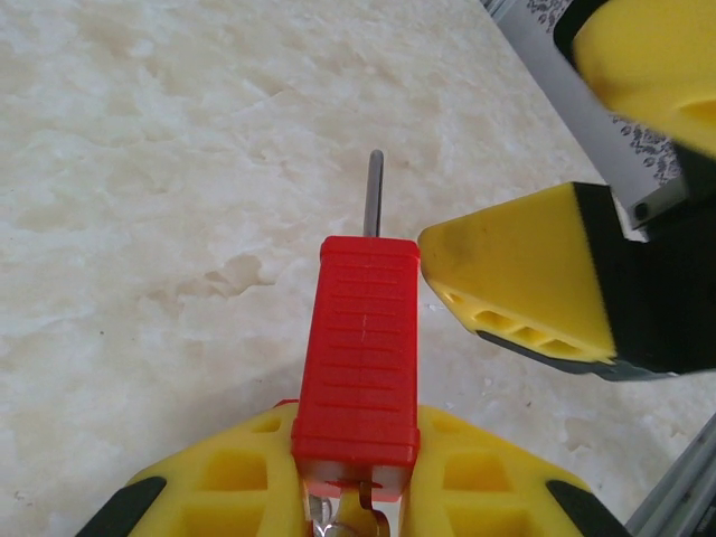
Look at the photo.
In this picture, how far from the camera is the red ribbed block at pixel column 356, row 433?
Close to 69 millimetres.
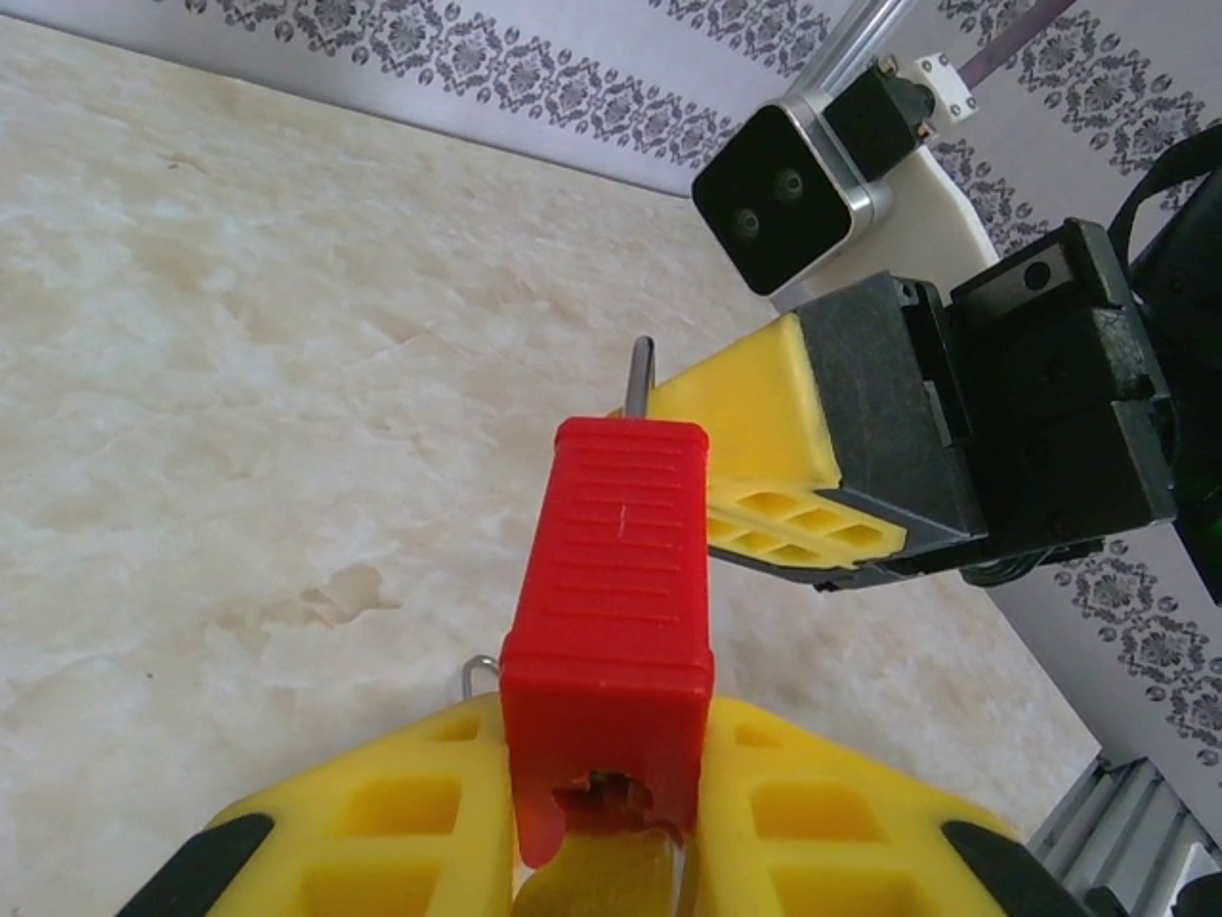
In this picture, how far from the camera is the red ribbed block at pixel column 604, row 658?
Close to 73 millimetres.
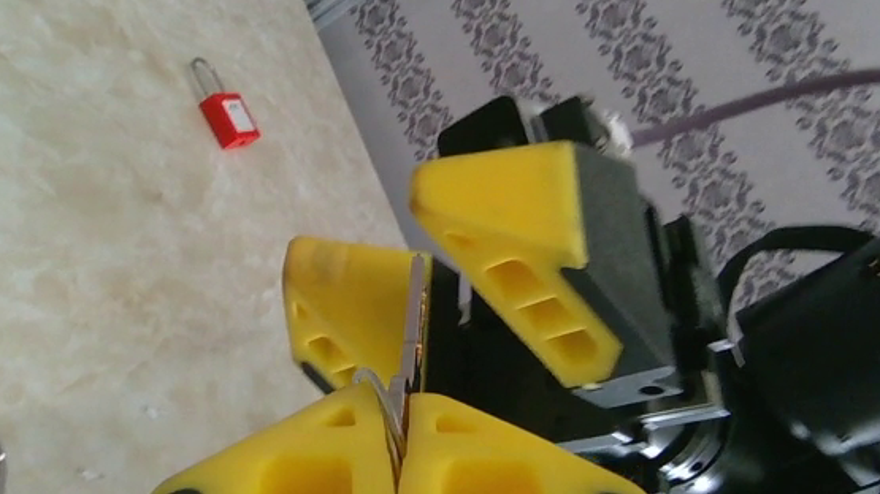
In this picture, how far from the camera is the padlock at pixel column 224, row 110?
Close to 533 millimetres.
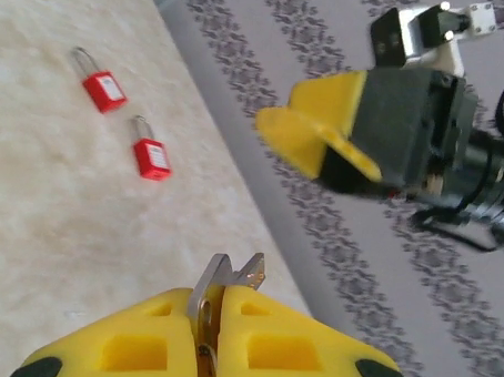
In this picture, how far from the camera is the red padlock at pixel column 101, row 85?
Close to 515 millimetres.
